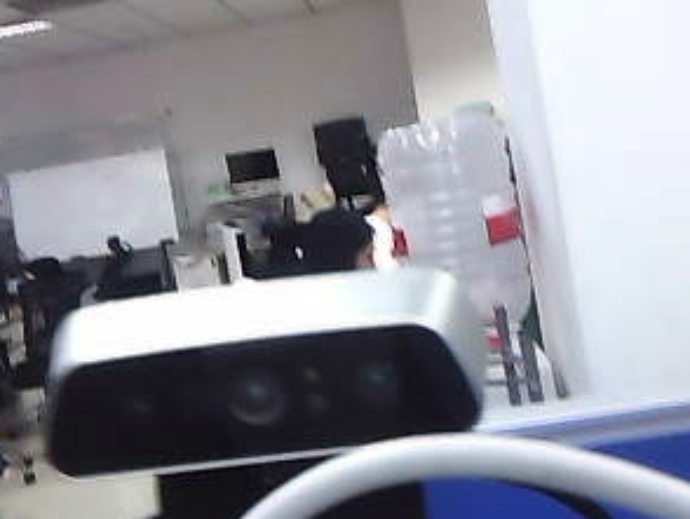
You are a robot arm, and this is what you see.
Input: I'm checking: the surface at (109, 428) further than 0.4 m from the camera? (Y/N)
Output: N
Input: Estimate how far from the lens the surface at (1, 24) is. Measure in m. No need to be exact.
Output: 5.38 m
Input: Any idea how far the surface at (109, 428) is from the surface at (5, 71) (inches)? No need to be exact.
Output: 226 in
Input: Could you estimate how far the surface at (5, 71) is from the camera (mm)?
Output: 5552 mm
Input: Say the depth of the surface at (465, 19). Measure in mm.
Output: 5484 mm
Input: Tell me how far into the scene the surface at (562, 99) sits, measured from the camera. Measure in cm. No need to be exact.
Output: 157 cm
